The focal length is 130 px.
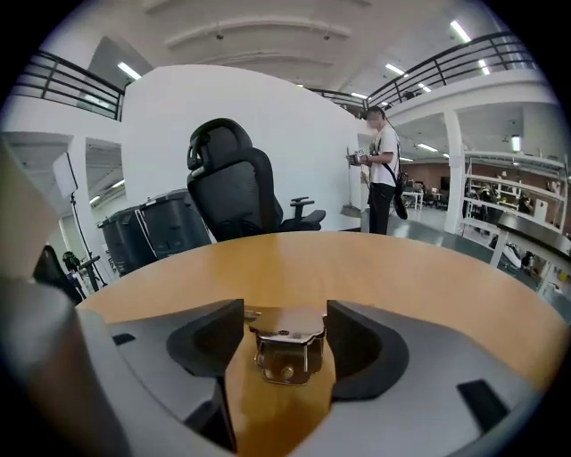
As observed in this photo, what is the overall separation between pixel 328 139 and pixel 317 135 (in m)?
0.212

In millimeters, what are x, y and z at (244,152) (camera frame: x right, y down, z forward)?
(-124, -260, 384)

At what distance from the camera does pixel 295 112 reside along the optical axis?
165.9 cm

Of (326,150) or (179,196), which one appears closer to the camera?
(179,196)

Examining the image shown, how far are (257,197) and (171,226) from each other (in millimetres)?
1292

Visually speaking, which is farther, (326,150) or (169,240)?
(326,150)

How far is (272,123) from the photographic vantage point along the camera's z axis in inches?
65.67

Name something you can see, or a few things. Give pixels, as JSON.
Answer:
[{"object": "person", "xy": [384, 170]}, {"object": "clip", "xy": [287, 344]}]

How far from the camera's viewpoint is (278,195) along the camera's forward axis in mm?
2006

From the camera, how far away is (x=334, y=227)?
2.335 m

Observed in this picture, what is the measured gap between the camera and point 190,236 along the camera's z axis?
1.323 meters

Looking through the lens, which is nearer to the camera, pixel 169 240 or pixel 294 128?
pixel 169 240

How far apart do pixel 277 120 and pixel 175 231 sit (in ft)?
6.640

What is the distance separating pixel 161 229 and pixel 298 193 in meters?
1.886

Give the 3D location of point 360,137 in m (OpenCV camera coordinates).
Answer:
(2.645, -3.290, 3.693)

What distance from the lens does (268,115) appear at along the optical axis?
1.620 m

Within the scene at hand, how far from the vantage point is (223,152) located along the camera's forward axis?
42.3cm

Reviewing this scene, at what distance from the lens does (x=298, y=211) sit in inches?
59.89
